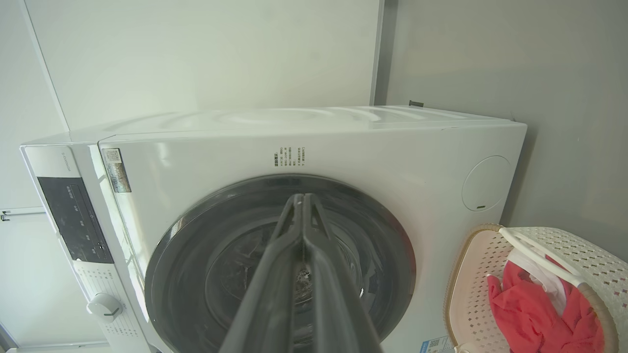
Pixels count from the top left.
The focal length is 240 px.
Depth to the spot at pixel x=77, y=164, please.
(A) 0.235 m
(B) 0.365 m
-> B
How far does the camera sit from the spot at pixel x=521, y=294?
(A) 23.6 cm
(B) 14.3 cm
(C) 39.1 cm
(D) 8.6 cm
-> C
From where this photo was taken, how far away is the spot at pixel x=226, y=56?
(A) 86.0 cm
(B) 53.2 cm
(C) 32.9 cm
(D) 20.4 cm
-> A
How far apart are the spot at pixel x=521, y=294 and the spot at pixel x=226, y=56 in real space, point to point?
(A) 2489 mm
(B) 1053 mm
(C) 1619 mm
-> B
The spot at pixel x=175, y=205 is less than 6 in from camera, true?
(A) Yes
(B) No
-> B
